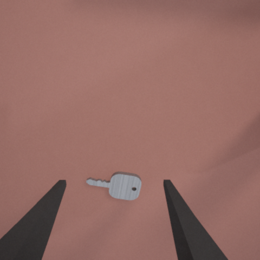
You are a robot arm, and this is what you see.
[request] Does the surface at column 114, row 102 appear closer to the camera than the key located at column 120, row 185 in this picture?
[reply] Yes.
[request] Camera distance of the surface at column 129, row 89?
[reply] Approximately 0.133m.
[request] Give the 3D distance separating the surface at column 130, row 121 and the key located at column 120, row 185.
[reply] Approximately 0.056m.
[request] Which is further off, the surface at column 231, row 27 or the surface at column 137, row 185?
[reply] The surface at column 137, row 185.
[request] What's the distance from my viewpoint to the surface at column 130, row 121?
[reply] Approximately 0.142m.
